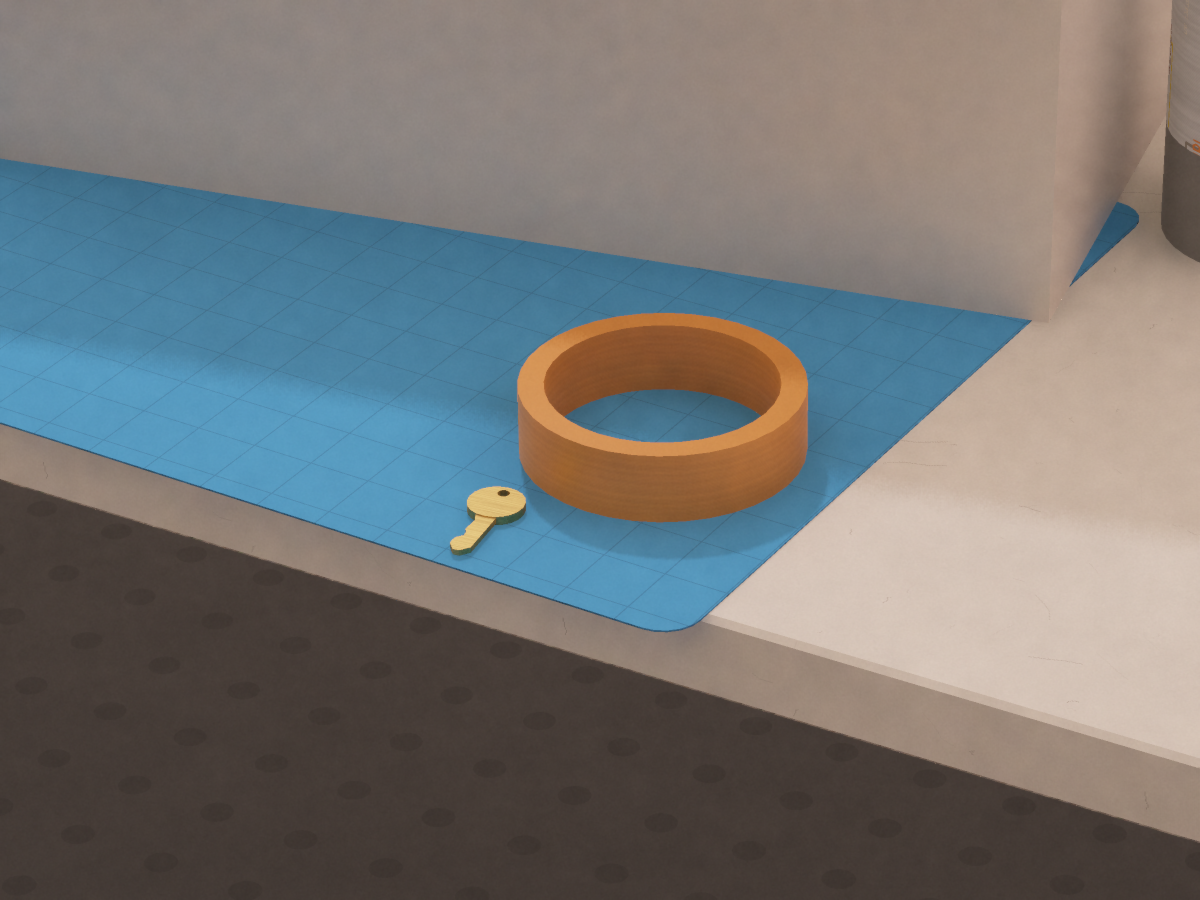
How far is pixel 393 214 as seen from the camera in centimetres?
170.8

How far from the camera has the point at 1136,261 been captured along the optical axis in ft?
5.508

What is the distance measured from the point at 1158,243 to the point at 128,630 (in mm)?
1049

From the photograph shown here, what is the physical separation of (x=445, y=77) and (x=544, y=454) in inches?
7.41

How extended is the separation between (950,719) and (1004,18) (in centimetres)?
26.1

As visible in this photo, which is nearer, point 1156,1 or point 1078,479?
point 1078,479

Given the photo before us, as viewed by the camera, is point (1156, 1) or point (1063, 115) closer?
point (1063, 115)

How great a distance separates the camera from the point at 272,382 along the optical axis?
1.611 meters

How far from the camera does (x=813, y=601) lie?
4.894 feet

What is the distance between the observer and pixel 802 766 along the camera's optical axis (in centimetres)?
250.5

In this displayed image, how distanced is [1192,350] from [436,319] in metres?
0.253

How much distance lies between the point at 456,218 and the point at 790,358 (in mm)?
177

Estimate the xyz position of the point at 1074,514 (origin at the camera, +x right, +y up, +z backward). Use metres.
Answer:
(0.149, -0.020, -1.534)

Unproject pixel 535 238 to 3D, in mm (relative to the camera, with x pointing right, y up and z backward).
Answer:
(-22, 73, -1693)

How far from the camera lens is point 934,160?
5.331ft

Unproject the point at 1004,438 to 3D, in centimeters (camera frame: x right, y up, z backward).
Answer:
(13.0, 0.4, -157.6)

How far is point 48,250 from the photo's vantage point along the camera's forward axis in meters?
1.693

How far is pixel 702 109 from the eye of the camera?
164.5 cm

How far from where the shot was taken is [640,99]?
1.652 metres

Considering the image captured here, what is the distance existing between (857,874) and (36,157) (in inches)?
32.02
